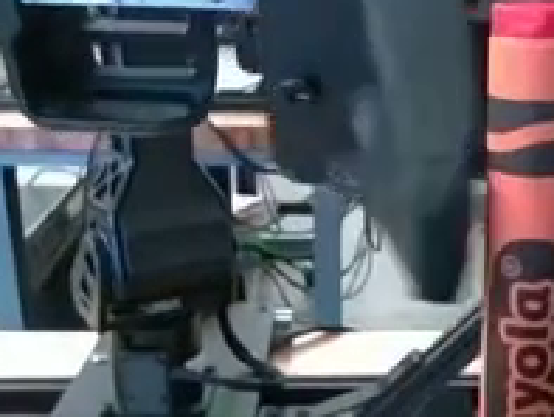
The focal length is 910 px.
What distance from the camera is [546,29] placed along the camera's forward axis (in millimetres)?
75

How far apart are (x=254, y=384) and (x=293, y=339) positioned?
0.12 meters

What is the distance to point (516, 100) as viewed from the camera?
0.247ft

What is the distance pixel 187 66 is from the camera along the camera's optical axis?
6.86 inches

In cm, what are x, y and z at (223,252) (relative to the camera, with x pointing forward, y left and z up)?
(55.7, 3.0, -2.7)

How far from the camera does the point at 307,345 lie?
706mm

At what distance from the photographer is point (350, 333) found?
72.2cm

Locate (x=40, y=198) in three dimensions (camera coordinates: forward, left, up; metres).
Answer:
(1.812, 0.435, 0.014)

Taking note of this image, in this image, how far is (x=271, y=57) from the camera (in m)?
0.15

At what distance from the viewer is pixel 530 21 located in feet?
0.25

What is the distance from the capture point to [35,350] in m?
0.71

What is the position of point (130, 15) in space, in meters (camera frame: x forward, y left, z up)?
(0.170, 0.025, 0.034)

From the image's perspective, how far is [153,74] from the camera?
176 mm

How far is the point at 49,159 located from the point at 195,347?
1.08m

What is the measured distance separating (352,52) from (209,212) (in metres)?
0.41
